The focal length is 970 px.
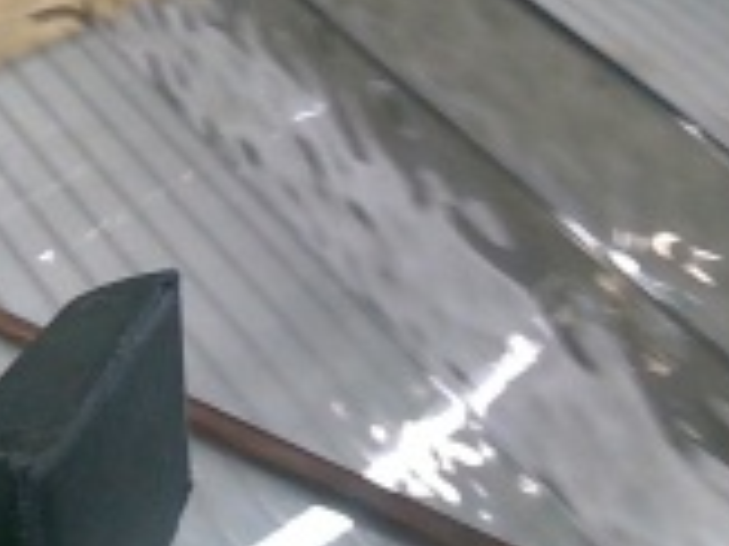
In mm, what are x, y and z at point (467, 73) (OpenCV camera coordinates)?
(23, -45, 219)

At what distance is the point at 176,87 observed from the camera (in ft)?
0.87

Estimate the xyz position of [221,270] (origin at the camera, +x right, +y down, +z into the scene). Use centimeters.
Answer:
(-3.5, -0.1, 24.1)

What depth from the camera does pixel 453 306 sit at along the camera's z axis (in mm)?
204

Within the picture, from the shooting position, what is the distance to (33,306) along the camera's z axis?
0.761 ft

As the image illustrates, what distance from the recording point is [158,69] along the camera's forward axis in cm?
26.7

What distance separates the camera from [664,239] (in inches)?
7.60

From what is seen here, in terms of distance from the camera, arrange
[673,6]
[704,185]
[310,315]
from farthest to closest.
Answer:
[673,6], [310,315], [704,185]

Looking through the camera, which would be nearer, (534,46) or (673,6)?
(534,46)

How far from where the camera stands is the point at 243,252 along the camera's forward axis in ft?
0.80

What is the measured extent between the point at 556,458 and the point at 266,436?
0.204 feet

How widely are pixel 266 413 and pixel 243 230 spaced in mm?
53

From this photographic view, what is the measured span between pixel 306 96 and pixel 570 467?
0.10 m

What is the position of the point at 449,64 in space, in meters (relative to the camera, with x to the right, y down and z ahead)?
(0.019, -0.048, 0.222)

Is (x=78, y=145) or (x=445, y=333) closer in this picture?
(x=445, y=333)

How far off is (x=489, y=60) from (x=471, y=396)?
7.4cm

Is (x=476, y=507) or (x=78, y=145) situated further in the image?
(x=78, y=145)

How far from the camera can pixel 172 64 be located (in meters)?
0.26

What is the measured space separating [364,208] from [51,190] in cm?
9.1

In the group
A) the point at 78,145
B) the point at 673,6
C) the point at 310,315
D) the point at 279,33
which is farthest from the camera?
the point at 673,6

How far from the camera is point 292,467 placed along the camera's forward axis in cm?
20.7

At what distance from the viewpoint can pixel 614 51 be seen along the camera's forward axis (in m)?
0.30

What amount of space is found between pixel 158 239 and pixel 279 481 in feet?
0.24
